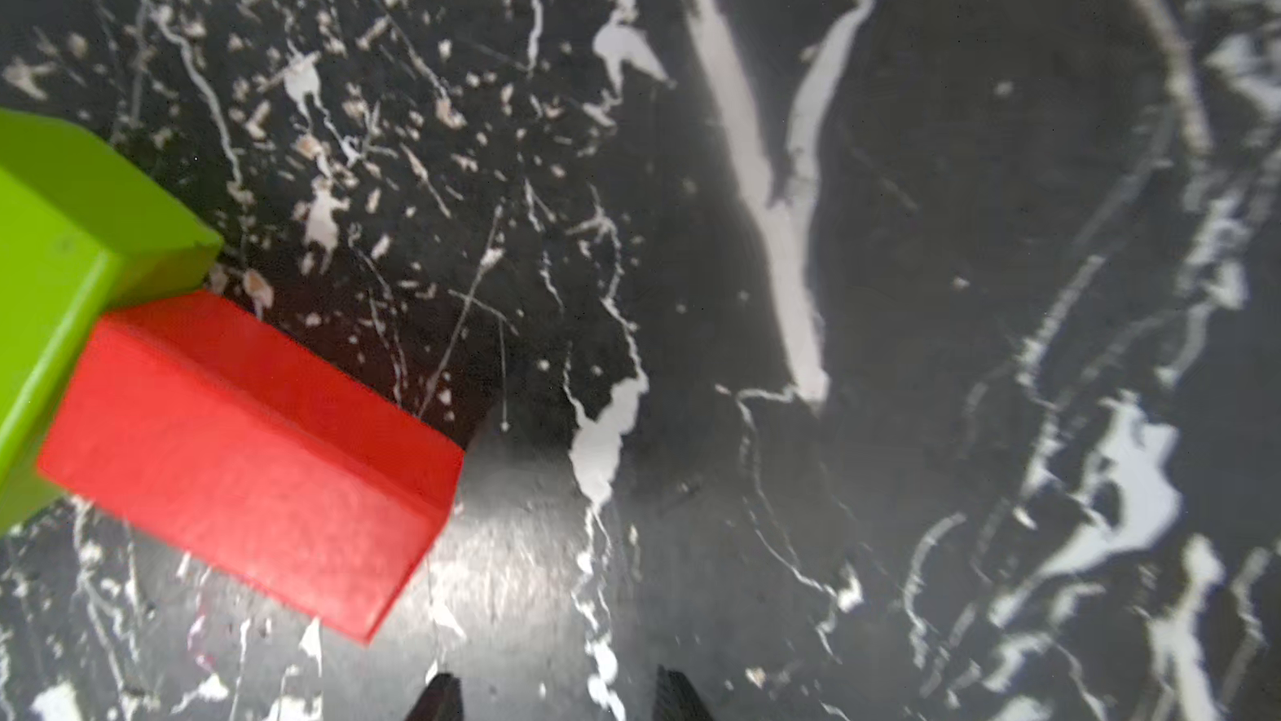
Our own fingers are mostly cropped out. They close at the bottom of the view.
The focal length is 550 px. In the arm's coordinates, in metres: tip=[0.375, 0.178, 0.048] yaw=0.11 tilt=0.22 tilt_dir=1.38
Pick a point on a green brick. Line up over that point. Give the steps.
Green brick: at (11, 232)
Spot straight below the gripper: (558, 584)
Gap right in the image ≈ -0.075 m
Gap up in the image ≈ 0.073 m
Image right, in the arm's axes = (cos(yaw), sin(yaw)) = (cos(0.11), sin(0.11)) = (0.994, 0.110)
Image up, in the arm's axes = (-sin(yaw), cos(yaw)) = (-0.110, 0.994)
Move = gap right × image right + gap up × image up = -0.075 × (0.994, 0.110) + 0.073 × (-0.110, 0.994) = (-0.083, 0.064) m
New position = tip + move = (0.375, 0.178) + (-0.083, 0.064) = (0.292, 0.242) m
Distance to move = √((-0.083)² + 0.064²) = 0.105 m
Lined up already (within 0.02 m)? 0.105 ≥ 0.02, so no
